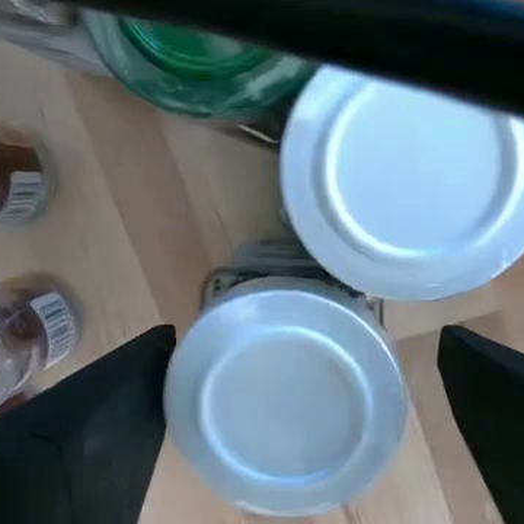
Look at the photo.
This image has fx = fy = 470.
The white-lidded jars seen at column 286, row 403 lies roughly 25 mm from the fingertips.
